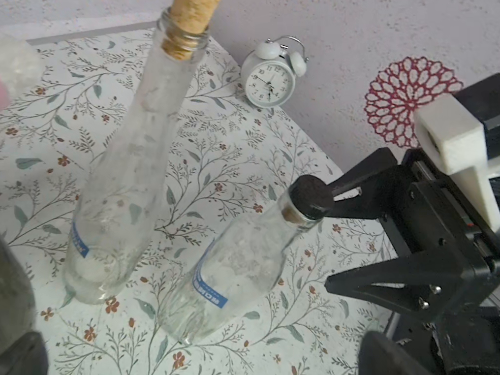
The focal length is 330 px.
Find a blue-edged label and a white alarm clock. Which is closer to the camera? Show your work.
Blue-edged label: pixel (202, 288), depth ≈ 29.5 cm
White alarm clock: pixel (274, 64), depth ≈ 65.0 cm
Depths: 29.5 < 65.0
Closer: blue-edged label
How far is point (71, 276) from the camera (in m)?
0.329
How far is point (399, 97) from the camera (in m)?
0.659
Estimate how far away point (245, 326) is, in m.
0.423
